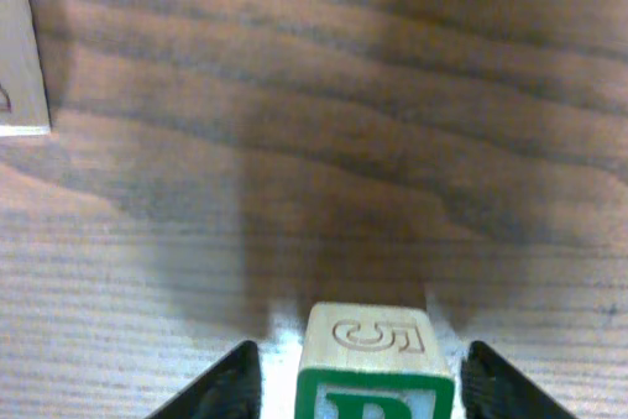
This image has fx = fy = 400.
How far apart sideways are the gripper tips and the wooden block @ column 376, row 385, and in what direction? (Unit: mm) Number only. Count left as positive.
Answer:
-4
